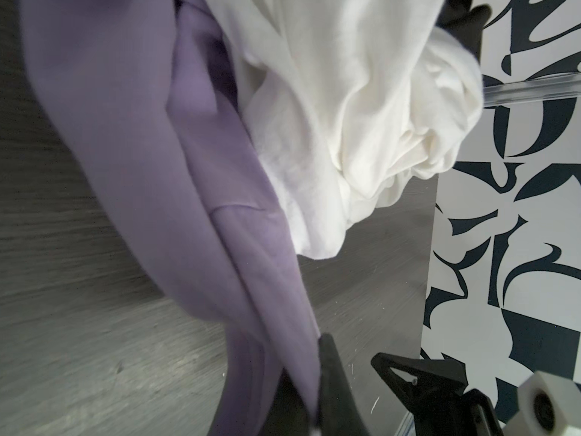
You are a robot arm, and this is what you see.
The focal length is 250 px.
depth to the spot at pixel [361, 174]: 5.0 in
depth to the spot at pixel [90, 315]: 5.3 in
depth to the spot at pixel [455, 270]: 25.9 in
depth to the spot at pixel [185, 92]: 4.1 in
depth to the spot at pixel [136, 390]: 6.1 in
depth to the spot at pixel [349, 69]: 3.9 in
